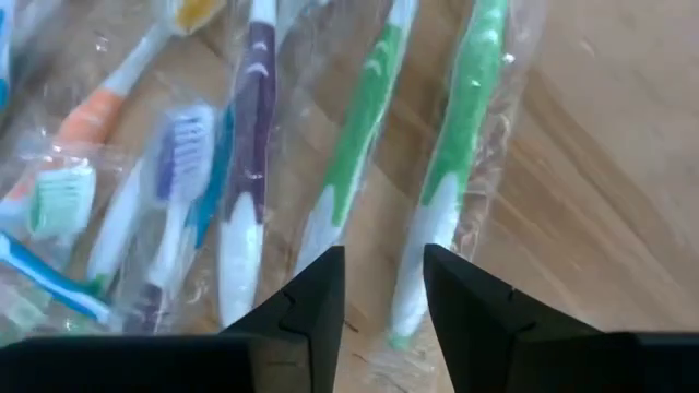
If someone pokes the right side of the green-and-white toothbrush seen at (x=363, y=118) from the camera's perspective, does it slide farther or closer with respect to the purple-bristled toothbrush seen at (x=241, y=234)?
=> Closer.
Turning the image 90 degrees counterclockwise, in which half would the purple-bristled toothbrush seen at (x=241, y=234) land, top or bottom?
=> Bottom.
